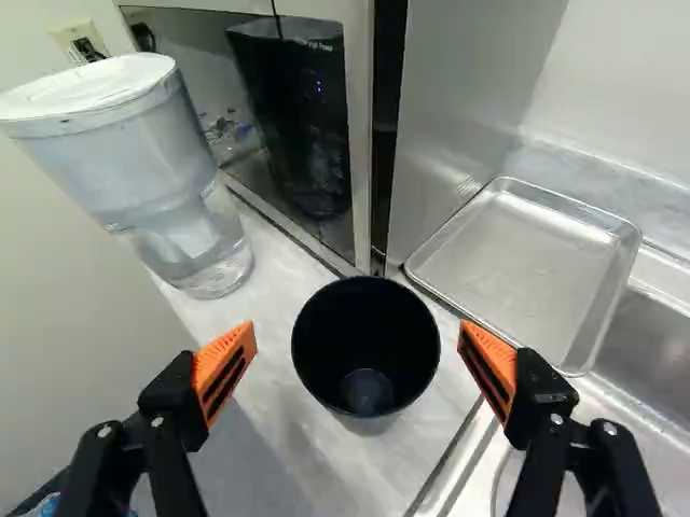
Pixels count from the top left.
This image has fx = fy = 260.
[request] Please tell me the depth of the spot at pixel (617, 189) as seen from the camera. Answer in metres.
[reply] 0.409 metres
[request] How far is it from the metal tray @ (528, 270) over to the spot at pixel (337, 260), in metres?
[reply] 0.285 metres
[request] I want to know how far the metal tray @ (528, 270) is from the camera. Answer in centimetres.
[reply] 38.1 centimetres
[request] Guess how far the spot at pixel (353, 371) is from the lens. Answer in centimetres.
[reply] 30.3 centimetres
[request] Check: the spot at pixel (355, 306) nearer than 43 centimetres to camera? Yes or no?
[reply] yes
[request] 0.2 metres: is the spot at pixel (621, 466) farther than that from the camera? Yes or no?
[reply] no
